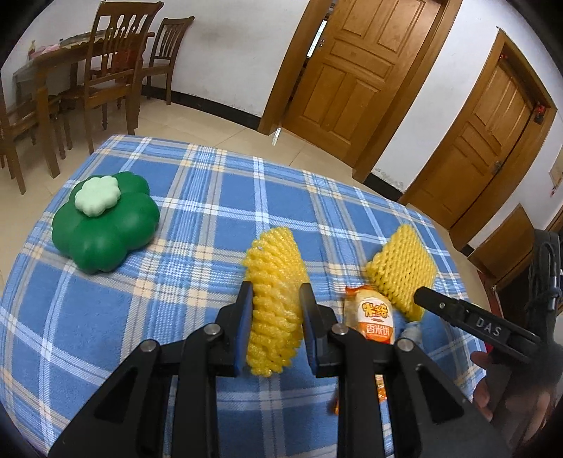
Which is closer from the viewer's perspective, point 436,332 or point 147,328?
point 147,328

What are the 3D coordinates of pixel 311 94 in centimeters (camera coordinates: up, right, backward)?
(121.2, 28.5, -161.2)

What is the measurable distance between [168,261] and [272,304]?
0.09 metres

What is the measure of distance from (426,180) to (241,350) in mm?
2156

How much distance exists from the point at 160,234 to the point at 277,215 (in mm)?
109

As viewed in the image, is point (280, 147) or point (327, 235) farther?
point (280, 147)

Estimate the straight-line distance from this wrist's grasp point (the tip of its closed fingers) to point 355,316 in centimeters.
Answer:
6.3

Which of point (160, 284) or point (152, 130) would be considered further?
point (152, 130)

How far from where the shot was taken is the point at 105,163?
0.17 meters

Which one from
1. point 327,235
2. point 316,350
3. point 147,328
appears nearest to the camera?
point 316,350

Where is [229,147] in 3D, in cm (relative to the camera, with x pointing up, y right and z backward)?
(58.2, -33.9, -137.5)

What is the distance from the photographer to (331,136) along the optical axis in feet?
5.75

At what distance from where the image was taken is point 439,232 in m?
1.73

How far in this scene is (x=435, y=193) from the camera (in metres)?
1.68

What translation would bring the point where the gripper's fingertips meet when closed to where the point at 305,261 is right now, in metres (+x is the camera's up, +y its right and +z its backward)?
(0.011, 0.023, -0.053)

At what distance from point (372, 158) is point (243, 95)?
1.16 metres

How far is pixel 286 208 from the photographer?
22.2 centimetres

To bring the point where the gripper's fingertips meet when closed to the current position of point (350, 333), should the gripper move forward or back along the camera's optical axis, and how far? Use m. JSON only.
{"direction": "back", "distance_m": 0.059}

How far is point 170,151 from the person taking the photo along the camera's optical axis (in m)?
0.22

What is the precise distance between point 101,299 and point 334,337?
140mm

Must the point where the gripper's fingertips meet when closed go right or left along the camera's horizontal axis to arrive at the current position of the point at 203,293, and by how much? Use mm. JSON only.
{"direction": "left", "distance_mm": 50}

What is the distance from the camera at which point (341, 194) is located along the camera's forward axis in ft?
0.92

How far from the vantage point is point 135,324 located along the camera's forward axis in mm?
103

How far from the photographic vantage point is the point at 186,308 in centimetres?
12.3

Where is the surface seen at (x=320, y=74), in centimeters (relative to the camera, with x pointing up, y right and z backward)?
(135.1, 35.0, -146.9)

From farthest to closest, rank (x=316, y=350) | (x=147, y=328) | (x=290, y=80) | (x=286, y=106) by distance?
(x=286, y=106) > (x=290, y=80) > (x=147, y=328) > (x=316, y=350)

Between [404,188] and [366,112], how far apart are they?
2.335ft
